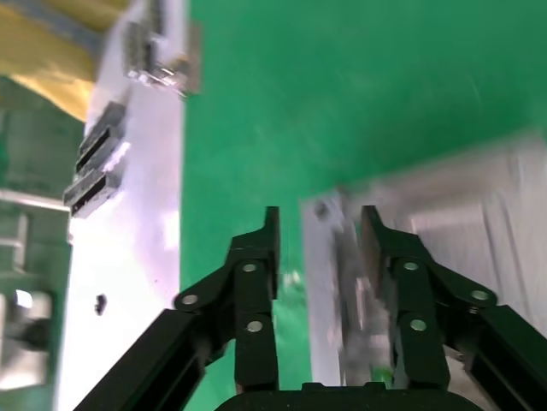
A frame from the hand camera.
Compare the depth of the surface at (383, 104) and the surface at (203, 55); which is closer to the camera?
Answer: surface at (383, 104)
Need depth of the surface at (113, 160) from the camera. Answer in cm. Digits only.
Answer: 64
Is the surface at (498, 111) nearer the camera than the surface at (95, 233), or is it the reverse?
Answer: surface at (498, 111)
What's the range from the camera to the surface at (396, 175)? Answer in cm. Digits only.
Answer: 23
Quick one: depth of the surface at (508, 20)? Answer in cm. Digits only.
Answer: 20
